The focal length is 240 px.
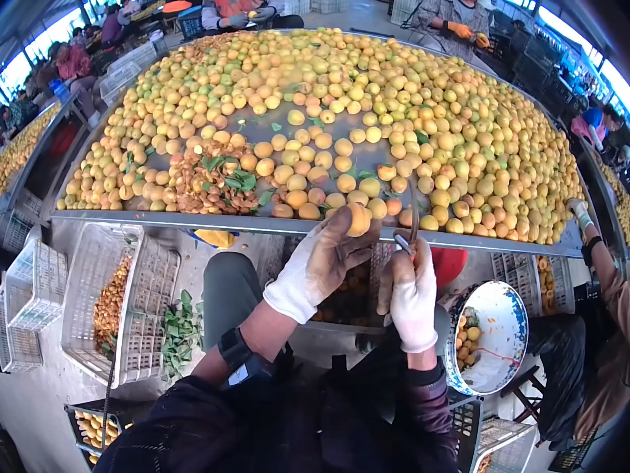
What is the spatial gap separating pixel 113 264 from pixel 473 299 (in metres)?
1.444

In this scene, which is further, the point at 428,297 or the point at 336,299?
the point at 336,299

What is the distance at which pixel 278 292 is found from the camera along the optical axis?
26.8 centimetres

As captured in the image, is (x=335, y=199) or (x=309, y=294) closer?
(x=309, y=294)

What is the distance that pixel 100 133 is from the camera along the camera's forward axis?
0.593m

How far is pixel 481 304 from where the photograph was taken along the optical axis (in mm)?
654

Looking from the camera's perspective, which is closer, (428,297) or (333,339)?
(428,297)

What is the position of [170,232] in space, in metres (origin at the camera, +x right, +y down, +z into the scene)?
(-0.602, -0.018, 0.886)

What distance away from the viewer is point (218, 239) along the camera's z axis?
2.573 ft

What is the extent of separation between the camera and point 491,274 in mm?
886

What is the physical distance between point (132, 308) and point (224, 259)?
0.429 m

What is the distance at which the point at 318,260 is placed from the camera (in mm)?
267

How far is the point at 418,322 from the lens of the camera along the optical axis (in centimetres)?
24.6

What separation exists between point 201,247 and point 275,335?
73.7 cm

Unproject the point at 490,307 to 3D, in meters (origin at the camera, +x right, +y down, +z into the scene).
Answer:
(0.580, 0.226, 0.614)

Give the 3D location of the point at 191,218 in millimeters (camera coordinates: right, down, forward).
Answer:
(-244, -36, 435)

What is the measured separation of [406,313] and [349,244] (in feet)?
0.409

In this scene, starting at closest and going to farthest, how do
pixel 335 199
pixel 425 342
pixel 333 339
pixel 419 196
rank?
1. pixel 425 342
2. pixel 335 199
3. pixel 419 196
4. pixel 333 339

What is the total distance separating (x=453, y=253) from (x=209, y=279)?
0.838 m

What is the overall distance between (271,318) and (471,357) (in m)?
0.744

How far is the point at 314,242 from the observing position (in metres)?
0.272

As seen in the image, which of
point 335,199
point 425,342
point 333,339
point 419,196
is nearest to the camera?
point 425,342

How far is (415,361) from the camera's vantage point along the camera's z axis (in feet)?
0.849
